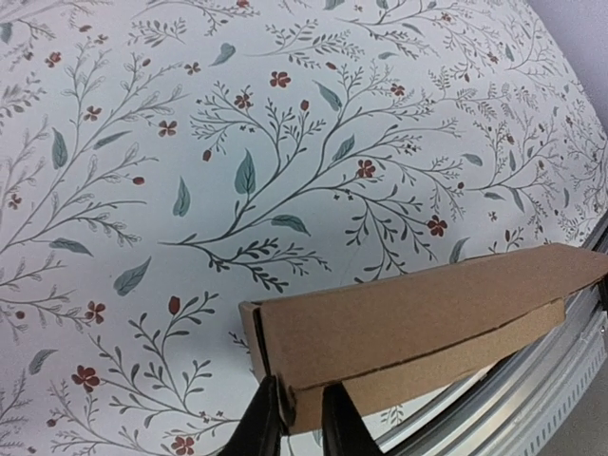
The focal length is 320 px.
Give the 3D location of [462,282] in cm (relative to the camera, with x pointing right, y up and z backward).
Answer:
(7.4, -2.7, -13.5)

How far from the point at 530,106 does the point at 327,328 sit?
1.269 ft

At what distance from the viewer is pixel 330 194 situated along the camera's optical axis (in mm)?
225

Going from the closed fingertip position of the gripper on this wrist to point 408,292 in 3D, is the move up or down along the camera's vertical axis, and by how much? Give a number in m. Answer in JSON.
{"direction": "up", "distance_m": 0.023}

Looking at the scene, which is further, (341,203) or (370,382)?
(341,203)

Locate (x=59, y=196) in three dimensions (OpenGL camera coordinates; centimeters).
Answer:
(-16.6, 1.9, -18.0)

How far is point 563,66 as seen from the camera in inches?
14.85

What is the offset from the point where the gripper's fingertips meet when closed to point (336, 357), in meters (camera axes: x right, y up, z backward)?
(0.011, 0.010, -0.004)

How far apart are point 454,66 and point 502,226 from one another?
0.173m

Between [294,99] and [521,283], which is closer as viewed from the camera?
[521,283]

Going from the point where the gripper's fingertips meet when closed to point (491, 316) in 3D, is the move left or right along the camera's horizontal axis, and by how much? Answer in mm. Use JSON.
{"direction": "right", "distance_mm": 75}

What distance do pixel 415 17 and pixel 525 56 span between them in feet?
0.653

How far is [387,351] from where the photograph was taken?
98 millimetres

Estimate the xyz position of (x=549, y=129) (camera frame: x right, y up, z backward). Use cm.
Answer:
(31.6, 11.9, -31.7)

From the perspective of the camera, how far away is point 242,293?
19.8 centimetres

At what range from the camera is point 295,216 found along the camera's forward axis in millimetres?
216

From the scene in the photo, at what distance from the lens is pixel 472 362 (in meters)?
0.123

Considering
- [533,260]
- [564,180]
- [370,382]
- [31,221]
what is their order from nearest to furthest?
1. [370,382]
2. [533,260]
3. [31,221]
4. [564,180]

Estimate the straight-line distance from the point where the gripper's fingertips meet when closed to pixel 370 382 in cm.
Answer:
3.2

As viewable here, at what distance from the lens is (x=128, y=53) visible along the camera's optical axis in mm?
209

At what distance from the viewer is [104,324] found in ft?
0.567

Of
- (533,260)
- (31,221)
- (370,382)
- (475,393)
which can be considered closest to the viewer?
(370,382)

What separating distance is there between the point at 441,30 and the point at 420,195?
0.212 metres

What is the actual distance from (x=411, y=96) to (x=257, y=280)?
205 millimetres

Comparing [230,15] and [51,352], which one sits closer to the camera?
[51,352]

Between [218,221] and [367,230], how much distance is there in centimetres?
10.3

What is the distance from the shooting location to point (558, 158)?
0.310 metres
